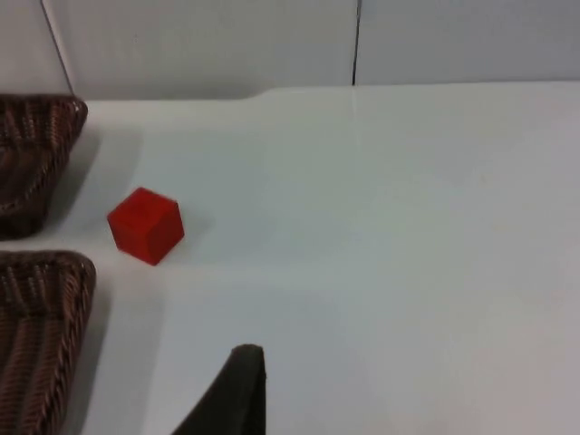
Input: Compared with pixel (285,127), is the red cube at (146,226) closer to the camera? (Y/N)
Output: Y
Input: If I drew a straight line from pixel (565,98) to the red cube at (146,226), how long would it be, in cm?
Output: Best guess: 57.4 cm.
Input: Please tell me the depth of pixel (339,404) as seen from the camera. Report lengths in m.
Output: I'd estimate 0.450 m.
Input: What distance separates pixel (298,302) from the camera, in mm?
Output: That's 521 mm.
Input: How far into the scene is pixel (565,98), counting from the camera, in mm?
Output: 742 mm, roughly.
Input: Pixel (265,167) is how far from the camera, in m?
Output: I'd say 0.659 m.
